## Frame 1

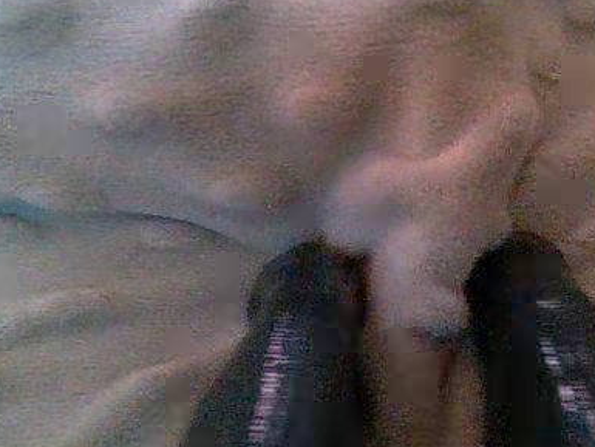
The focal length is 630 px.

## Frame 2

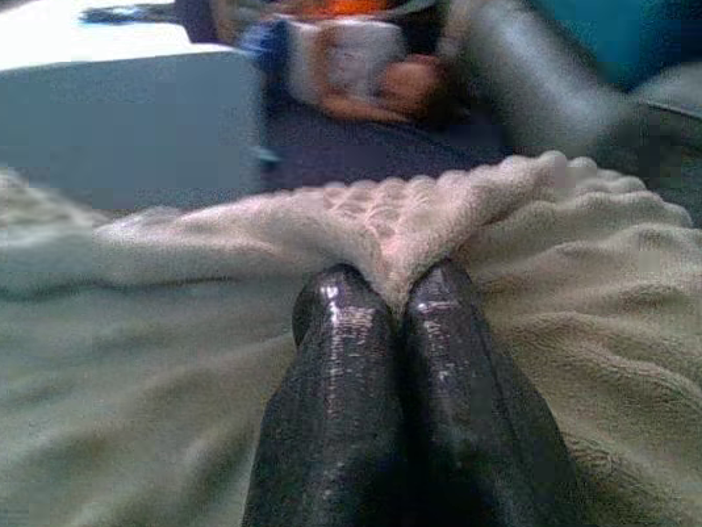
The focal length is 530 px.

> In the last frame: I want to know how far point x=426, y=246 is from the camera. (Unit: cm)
10.2 cm
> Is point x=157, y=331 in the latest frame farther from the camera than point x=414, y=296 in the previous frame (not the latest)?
Yes
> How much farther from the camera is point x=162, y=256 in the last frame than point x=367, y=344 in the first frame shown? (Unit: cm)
3.0 cm
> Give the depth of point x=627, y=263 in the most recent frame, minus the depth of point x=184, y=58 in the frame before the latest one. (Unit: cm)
4.0 cm
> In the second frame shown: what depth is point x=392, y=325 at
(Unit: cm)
7.9 cm
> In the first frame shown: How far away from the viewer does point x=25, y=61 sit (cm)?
9.3 cm
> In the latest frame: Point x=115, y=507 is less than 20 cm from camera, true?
Yes
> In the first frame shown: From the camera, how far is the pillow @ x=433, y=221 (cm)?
7.9 cm
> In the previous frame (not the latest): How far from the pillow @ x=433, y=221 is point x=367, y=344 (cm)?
1.8 cm
